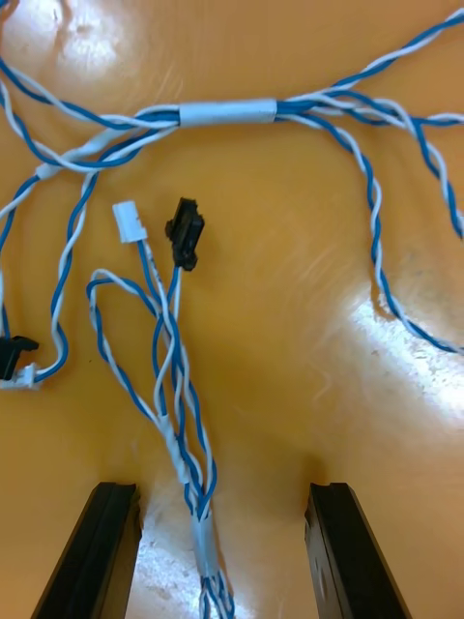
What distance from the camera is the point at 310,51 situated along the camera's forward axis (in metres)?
0.080

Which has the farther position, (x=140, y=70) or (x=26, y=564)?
(x=26, y=564)

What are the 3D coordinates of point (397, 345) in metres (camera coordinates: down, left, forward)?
(0.009, -0.044, 0.097)

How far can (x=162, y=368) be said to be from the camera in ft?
0.297

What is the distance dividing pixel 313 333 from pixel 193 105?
0.058 meters

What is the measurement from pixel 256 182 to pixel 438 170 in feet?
0.135

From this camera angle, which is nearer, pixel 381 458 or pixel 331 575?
pixel 331 575

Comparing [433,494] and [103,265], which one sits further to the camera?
[433,494]

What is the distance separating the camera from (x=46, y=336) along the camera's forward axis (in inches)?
3.51

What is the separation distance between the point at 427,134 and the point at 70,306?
0.298 ft

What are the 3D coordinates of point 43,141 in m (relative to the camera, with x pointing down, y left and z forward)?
(-0.035, 0.038, 0.080)

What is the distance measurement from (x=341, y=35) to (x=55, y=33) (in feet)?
0.195

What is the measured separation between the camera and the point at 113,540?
3.20 inches

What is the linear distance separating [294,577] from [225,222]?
0.104 m

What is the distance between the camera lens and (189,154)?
0.273 ft

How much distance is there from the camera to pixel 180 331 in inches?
3.63

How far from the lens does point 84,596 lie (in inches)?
2.74

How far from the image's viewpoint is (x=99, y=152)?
3.12 inches

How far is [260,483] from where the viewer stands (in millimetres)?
104

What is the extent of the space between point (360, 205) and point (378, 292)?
0.071 ft

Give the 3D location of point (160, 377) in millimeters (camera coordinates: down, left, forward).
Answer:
(16, 15, 91)
